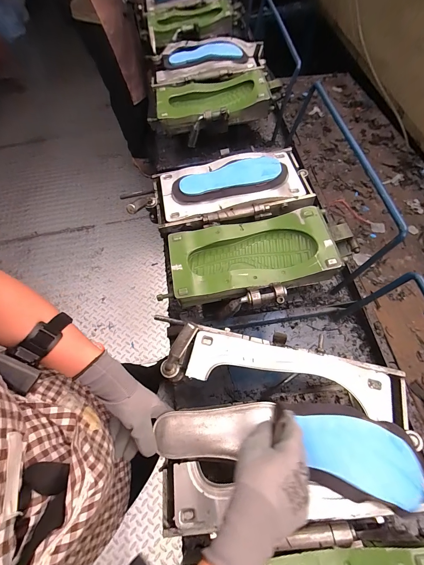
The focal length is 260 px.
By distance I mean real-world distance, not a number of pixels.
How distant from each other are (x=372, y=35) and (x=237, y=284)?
143.6 cm

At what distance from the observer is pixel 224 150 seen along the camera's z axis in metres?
0.708

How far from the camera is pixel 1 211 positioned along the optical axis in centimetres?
187.4

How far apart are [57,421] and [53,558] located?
0.136m

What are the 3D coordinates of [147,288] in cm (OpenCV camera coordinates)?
(-36.6, 3.7, 148.1)

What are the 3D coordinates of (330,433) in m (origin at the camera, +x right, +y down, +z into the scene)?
(0.170, 0.217, 0.374)

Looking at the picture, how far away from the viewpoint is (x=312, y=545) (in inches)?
14.03

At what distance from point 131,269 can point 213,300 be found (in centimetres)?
109.5

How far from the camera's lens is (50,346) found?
0.353 metres

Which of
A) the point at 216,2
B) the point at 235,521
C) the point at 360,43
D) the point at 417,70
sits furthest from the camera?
the point at 360,43

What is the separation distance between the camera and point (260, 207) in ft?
2.020

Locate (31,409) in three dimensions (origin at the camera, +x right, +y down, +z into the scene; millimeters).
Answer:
(-228, 161, 329)

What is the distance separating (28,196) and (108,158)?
24.88 inches

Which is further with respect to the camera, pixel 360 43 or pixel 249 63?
pixel 360 43

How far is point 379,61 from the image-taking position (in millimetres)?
1127

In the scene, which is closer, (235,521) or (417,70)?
(235,521)

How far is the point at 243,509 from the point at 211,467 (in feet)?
0.495

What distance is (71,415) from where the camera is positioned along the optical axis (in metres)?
0.347

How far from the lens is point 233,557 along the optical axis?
24.9 centimetres

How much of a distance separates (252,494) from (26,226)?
211.0 centimetres

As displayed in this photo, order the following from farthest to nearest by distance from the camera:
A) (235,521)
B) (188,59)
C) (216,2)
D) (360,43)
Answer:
1. (360,43)
2. (216,2)
3. (188,59)
4. (235,521)

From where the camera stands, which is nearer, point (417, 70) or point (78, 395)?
point (78, 395)

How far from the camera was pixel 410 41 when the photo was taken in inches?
38.44
